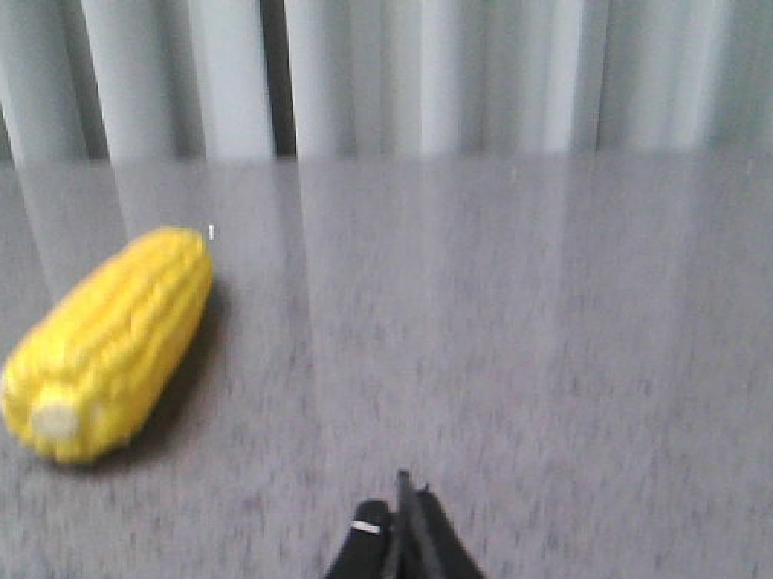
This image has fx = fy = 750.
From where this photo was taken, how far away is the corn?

I'd estimate 0.257m.

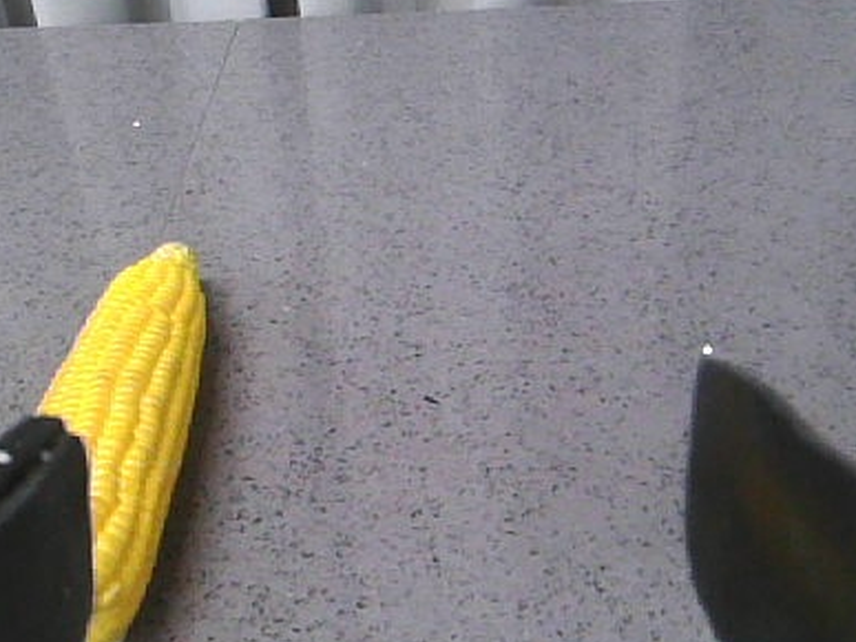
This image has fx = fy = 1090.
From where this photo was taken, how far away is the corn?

I'd estimate 0.345m.

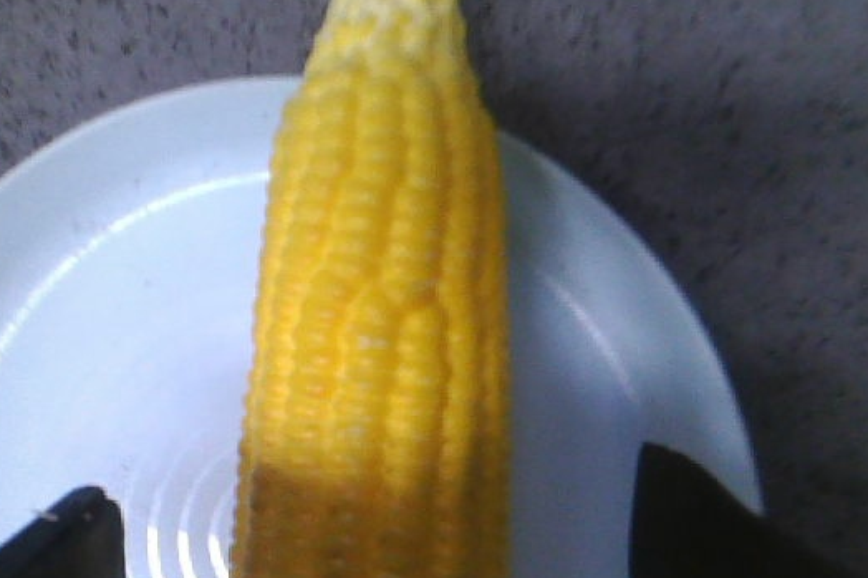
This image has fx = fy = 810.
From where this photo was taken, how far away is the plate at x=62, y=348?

I'd estimate 0.183m.

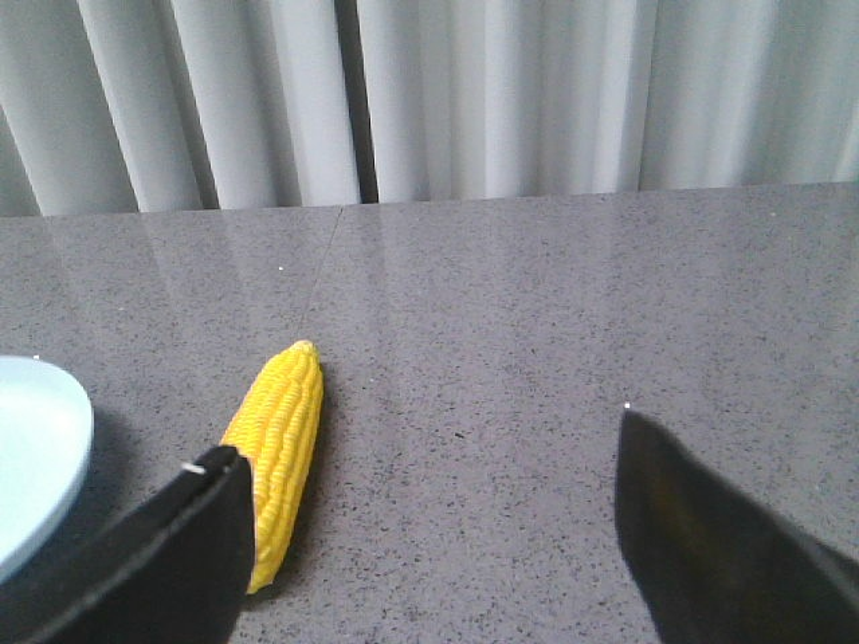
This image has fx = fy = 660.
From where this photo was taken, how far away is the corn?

I'd estimate 0.345m.

